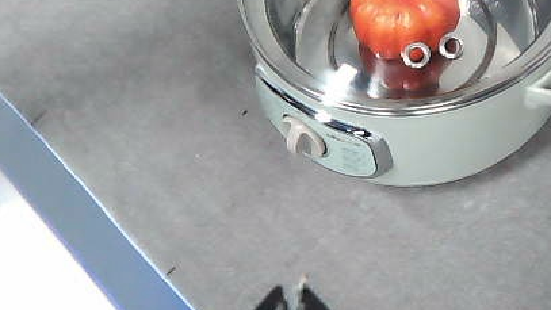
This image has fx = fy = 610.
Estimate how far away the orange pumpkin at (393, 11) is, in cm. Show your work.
Physical size ≈ 7.8 cm
Endpoints: (351, 15), (458, 6)
Size in the image = √((458 − 351)² + (15 − 6)²) = 107 px
Distance = focal length × physical size / size in the image = 610 × 7.8 / 107 = 44.5 cm
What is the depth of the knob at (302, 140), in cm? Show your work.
Physical size ≈ 3.3 cm
Endpoints: (286, 130), (323, 154)
Size in the image = √((323 − 286)² + (154 − 130)²) = 44 px
Distance = focal length × physical size / size in the image = 610 × 3.3 / 44 = 45.8 cm
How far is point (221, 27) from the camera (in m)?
0.603
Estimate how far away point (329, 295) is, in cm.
47.9
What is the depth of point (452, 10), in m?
0.446
